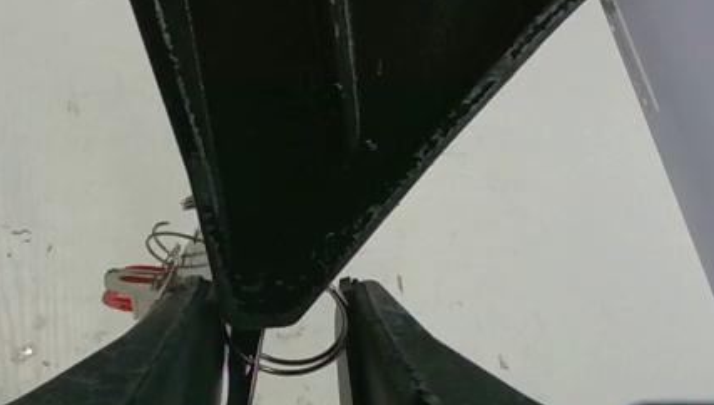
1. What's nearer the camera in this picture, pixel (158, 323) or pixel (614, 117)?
pixel (158, 323)
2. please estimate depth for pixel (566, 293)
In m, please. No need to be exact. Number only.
0.57
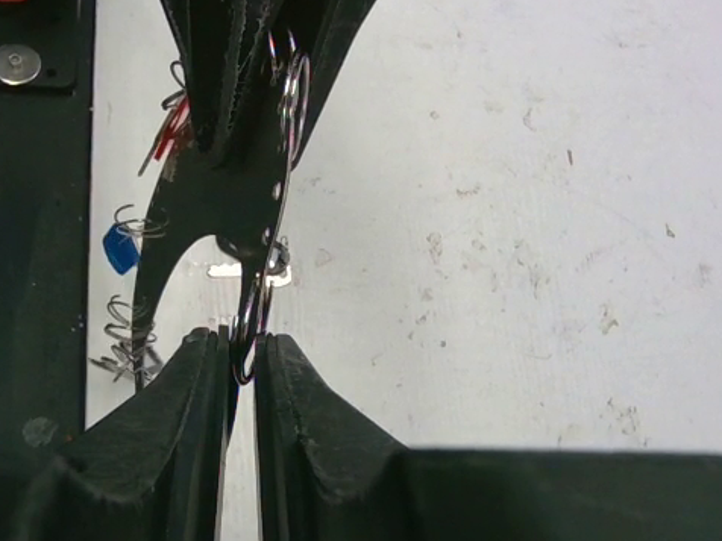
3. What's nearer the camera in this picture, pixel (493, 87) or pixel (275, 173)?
pixel (275, 173)
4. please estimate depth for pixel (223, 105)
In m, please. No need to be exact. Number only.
0.14
